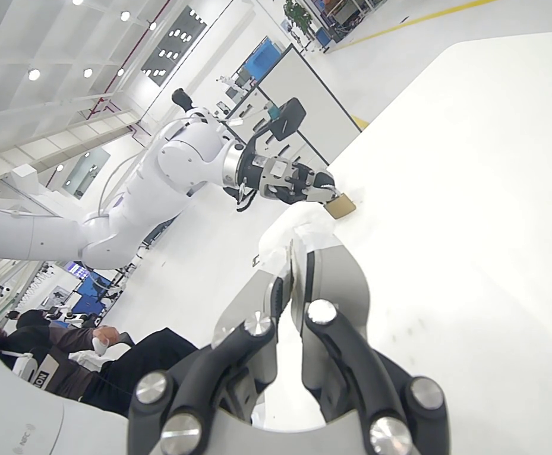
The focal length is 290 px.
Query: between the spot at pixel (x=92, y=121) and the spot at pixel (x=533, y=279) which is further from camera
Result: the spot at pixel (x=92, y=121)
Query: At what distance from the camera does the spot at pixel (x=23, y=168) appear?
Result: 4.23 m
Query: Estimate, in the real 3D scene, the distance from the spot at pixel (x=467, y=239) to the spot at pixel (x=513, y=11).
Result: 2.66 m
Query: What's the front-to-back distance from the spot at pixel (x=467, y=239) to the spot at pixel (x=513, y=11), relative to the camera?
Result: 1.62 m
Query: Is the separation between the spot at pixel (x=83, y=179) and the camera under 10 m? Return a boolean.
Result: true
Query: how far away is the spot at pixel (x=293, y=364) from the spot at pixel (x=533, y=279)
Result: 0.26 m
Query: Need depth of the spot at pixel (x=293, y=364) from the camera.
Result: 0.34 m
